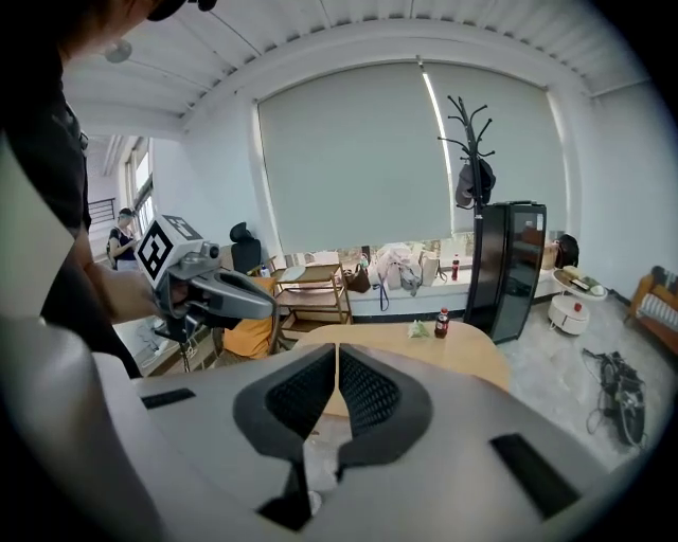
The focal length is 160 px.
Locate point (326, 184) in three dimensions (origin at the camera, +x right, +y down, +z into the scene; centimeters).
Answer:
(-11.8, -77.0, 139.3)

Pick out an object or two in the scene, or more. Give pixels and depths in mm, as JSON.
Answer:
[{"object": "roller blind", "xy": [360, 159], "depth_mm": 1251}]

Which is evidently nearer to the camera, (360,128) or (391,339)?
(391,339)

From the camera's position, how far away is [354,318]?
1.559 meters

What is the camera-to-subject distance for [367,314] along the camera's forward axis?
1.510 m

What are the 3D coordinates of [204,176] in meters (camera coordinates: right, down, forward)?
(-1.581, -1.069, 1.394)

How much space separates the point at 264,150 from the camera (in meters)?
1.382

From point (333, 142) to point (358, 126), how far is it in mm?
272

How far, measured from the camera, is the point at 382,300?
1413 mm

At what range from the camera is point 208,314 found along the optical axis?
185mm

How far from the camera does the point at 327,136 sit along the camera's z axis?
4.024 ft

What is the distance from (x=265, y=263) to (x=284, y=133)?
4.308 feet

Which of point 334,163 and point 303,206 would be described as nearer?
point 334,163

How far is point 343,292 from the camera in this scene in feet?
4.694

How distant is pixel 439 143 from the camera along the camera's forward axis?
3.429ft

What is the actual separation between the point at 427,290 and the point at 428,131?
4.622 feet

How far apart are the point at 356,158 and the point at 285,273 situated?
1191 millimetres

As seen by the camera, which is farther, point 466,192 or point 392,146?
point 392,146
